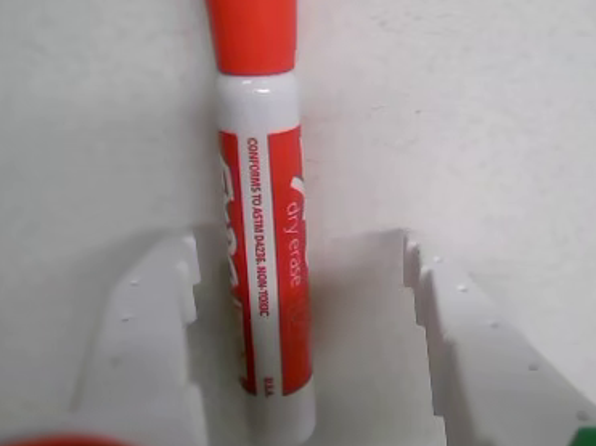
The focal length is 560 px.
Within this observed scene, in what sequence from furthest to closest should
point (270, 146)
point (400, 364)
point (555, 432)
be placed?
point (400, 364)
point (270, 146)
point (555, 432)

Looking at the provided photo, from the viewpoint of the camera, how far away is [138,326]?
10.4cm

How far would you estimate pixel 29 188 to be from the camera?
0.172 meters

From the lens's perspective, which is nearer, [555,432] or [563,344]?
[555,432]

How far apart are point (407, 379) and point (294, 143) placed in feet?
0.299

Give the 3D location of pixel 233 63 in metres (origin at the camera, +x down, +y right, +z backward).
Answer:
(-0.037, -0.015, -0.129)

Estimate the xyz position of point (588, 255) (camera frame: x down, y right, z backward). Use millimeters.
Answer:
(10, 87, -159)

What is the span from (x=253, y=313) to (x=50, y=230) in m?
0.069

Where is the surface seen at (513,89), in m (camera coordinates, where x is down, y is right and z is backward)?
(-0.036, 0.058, -0.143)

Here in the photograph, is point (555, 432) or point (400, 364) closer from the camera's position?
point (555, 432)

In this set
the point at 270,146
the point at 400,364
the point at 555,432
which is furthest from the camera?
the point at 400,364

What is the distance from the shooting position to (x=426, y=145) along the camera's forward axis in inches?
6.01

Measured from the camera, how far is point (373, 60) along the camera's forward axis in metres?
0.145

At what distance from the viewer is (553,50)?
0.450 feet

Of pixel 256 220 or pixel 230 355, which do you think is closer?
pixel 256 220

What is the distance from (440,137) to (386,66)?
2.5cm

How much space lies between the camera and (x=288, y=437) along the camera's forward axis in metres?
0.169

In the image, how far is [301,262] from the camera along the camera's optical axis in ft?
0.499

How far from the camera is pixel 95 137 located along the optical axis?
16.3 cm

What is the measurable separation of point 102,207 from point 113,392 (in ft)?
0.307

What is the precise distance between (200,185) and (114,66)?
0.127ft

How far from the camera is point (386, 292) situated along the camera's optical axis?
0.173 meters
